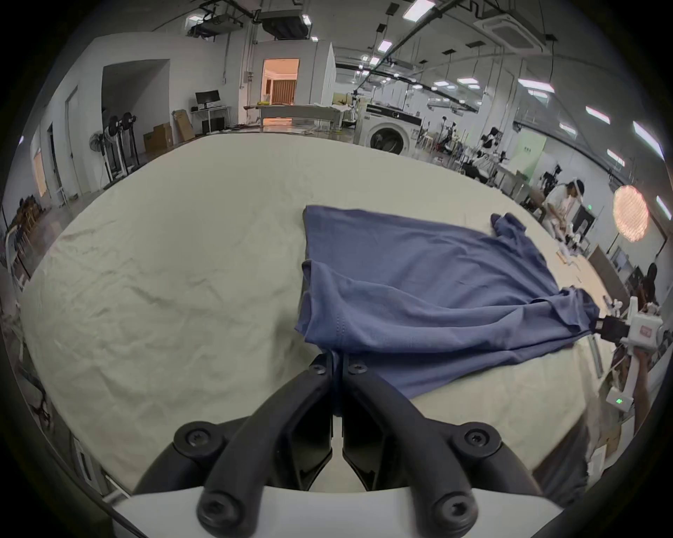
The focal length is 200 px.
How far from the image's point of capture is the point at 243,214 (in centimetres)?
28.2

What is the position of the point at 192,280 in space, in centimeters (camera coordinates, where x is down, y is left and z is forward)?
(1.2, 16.1, 18.4)

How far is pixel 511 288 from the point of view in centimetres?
24.1

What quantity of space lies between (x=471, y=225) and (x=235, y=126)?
6612 mm

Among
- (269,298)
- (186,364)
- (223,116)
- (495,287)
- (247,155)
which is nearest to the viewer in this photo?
(186,364)

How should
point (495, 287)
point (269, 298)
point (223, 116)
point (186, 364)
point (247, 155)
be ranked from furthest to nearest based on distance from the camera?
point (223, 116), point (247, 155), point (495, 287), point (269, 298), point (186, 364)

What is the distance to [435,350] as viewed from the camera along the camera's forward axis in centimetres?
13.0

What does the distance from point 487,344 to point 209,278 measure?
0.292 m

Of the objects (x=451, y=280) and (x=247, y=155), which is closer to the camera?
(x=451, y=280)

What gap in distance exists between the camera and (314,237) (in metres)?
0.261

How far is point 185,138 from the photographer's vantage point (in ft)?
10.424

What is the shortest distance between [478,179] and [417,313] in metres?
5.443

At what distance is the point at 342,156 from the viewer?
1.979 ft

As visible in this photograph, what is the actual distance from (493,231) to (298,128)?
603.8 centimetres

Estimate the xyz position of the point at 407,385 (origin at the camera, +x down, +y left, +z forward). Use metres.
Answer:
(0.082, -0.049, 0.119)

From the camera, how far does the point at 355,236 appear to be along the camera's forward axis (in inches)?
10.83

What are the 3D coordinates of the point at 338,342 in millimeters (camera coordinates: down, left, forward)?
(44, -1, 116)

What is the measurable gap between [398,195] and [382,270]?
1.003ft

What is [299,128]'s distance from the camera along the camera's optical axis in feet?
15.540

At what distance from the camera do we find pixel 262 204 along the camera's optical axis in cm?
31.1

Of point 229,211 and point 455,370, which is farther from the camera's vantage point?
point 229,211

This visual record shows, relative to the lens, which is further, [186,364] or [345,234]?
[345,234]

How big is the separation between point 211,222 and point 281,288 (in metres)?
0.170
